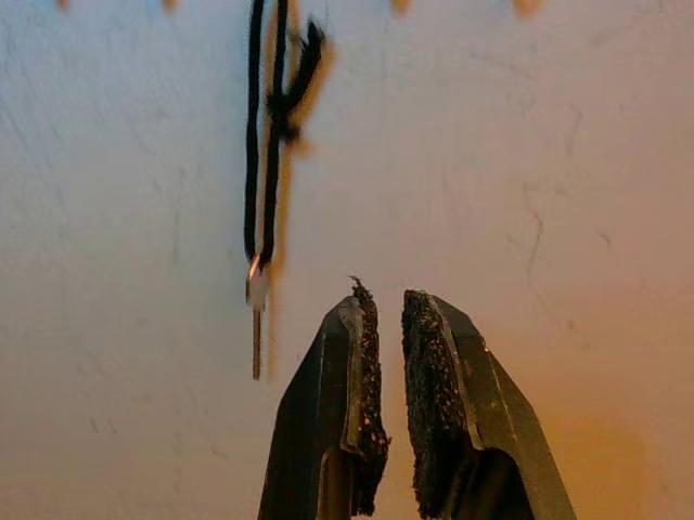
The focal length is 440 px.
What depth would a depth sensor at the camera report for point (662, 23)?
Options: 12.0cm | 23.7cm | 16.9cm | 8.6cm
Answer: 12.0cm
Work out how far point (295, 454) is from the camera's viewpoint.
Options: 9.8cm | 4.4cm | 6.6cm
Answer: 6.6cm
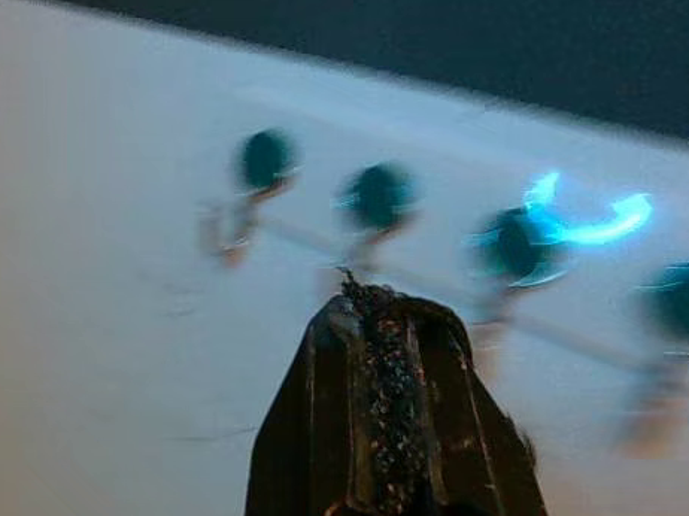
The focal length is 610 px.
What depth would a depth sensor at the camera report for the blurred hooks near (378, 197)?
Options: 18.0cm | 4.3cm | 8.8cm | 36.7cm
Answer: 18.0cm
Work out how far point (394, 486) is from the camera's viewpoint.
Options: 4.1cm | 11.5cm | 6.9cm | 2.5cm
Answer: 6.9cm
